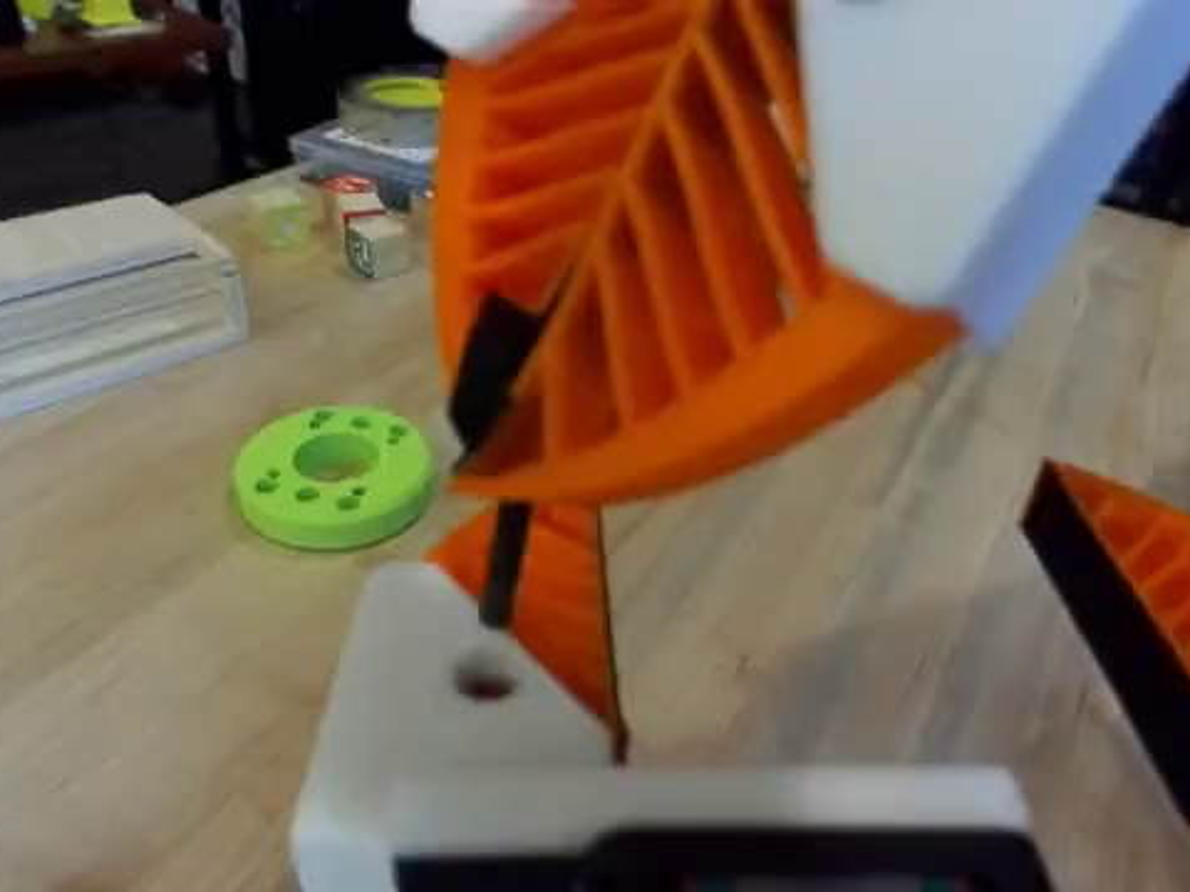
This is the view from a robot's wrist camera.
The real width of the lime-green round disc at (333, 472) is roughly 8.5 cm.
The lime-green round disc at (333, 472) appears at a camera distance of 43.6 cm.
